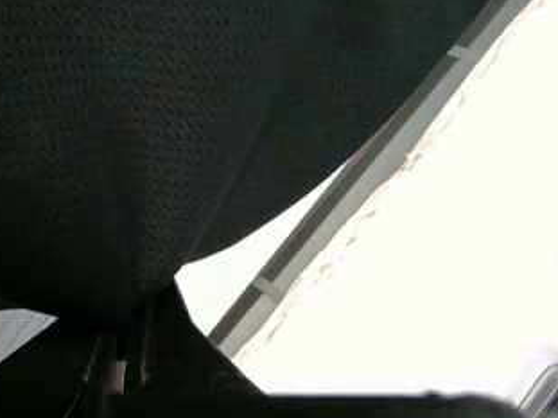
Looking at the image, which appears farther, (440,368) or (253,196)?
(440,368)

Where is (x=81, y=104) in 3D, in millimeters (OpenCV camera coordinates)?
(-28, -15, 97)

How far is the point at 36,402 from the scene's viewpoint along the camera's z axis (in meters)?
0.073

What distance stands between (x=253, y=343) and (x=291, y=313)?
0.014m

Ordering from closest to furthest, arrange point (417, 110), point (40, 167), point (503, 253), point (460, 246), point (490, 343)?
point (40, 167)
point (417, 110)
point (460, 246)
point (503, 253)
point (490, 343)

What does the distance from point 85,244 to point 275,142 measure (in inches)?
1.80

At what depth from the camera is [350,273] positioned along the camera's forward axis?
22.0cm

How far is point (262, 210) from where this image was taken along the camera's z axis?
0.145 meters

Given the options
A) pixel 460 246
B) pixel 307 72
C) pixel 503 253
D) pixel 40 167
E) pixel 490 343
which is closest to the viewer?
pixel 40 167

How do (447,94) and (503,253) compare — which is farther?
(503,253)

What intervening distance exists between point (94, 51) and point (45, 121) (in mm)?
12

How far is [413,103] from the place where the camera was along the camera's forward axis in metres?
0.217

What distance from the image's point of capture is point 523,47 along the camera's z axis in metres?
0.231

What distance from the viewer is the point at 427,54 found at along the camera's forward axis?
0.154 metres

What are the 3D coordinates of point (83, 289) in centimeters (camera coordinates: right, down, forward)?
(-3.1, 1.3, 10.9)

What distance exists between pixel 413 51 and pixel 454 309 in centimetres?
18.6

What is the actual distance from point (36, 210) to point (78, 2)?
1.18 inches

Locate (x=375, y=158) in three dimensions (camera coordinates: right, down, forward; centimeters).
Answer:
(2.8, -1.5, 21.4)

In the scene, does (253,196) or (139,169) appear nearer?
(139,169)

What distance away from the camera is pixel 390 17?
140mm

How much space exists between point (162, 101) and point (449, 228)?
173 millimetres

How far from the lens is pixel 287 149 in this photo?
0.140 metres

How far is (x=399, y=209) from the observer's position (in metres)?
0.222
